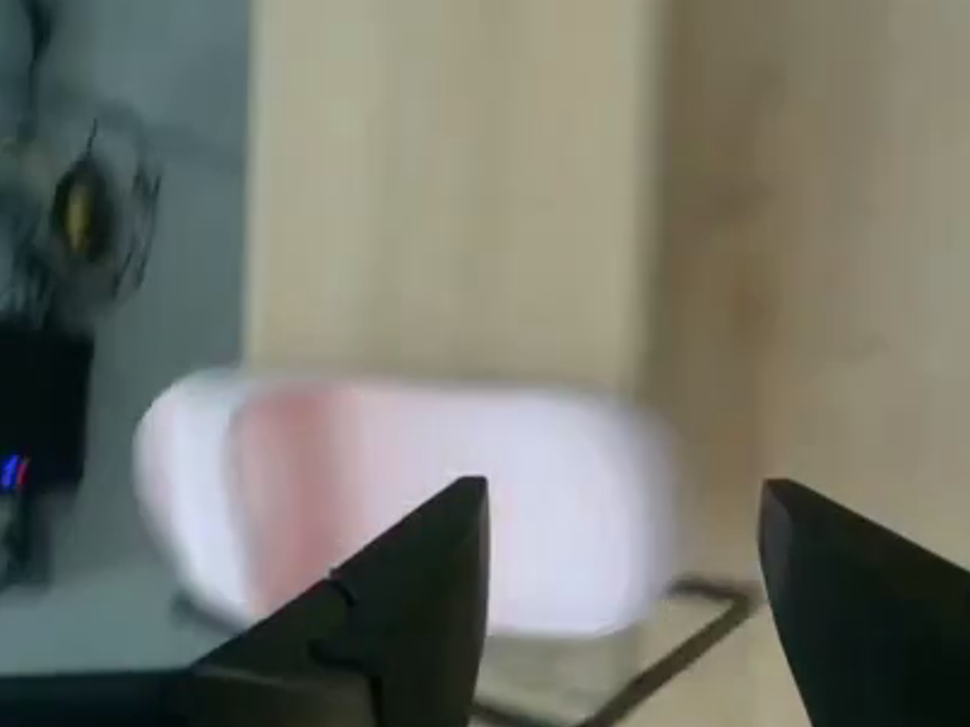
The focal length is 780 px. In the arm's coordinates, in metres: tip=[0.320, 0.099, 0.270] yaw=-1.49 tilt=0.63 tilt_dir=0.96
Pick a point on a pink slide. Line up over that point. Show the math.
Pink slide: at (285, 463)
Going straight down, the gripper lands at: (891, 446)
Error right in the picture ≈ -0.173 m
Error up in the picture ≈ -0.001 m
Picture right, in the arm's axes = (cos(yaw), sin(yaw)) = (cos(-1.49), sin(-1.49)) = (0.081, -0.997)
Picture up, in the arm's axes = (-sin(yaw), cos(yaw)) = (0.997, 0.081)
Move = error right × picture right + error up × picture up = -0.173 × (0.081, -0.997) + (-0.001) × (0.997, 0.081) = (-0.015, 0.172) m
Target = tip + move = (0.320, 0.099) + (-0.015, 0.172) = (0.305, 0.271) m
Length of the move = √((-0.015)² + 0.172²) = 0.173 m
Lined up before the move (within 0.02 m)? 0.173 ≥ 0.02, so no
